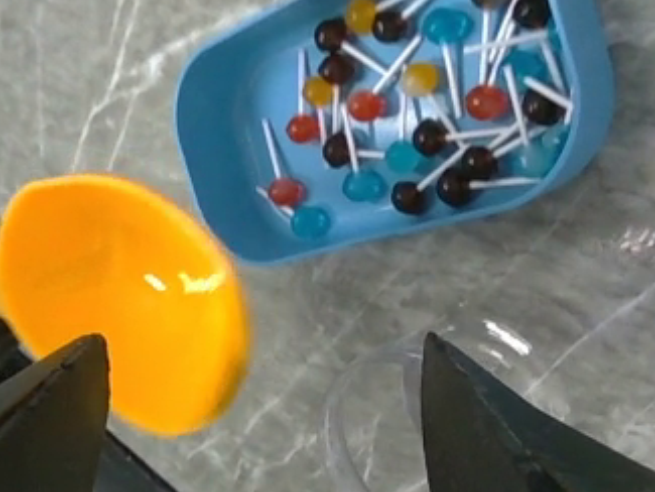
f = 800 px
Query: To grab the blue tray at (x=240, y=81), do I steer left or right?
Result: left
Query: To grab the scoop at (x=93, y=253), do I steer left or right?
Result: left
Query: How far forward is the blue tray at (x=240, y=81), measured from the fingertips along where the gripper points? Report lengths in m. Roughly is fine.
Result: 0.23 meters
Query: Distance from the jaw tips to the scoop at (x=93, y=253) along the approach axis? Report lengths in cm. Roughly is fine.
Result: 6 centimeters
